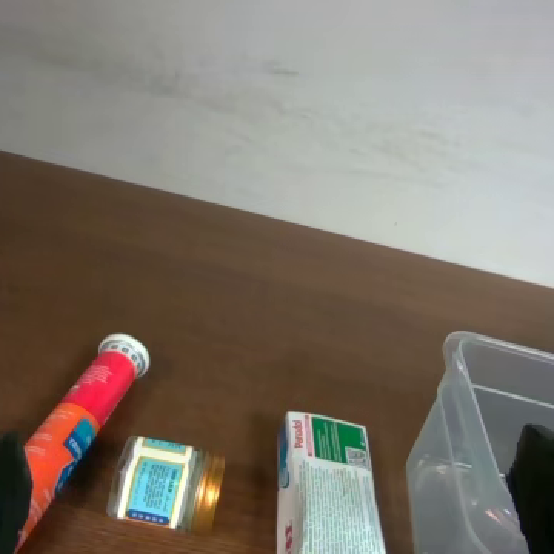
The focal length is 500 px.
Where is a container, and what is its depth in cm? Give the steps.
Pixel: (170, 474)
Endpoints: (117, 473), (218, 496)
Size in pixels = √((218 − 117)² + (496 − 473)²) = 104 px
True size ≈ 4.9 cm
Depth = focal length × true size / size in pixels = 500 × 4.9 / 104 = 23.6 cm
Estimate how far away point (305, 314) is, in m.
0.456
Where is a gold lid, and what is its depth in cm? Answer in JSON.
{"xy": [206, 494], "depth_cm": 23.9}
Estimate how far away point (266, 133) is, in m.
0.577
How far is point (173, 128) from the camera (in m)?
0.583
